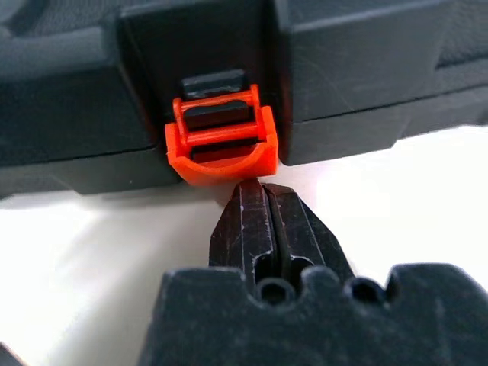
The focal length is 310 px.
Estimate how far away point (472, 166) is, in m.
0.104
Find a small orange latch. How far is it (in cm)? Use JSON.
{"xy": [224, 159], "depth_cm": 8.0}
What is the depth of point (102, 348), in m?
0.094
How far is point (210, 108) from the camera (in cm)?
7.1
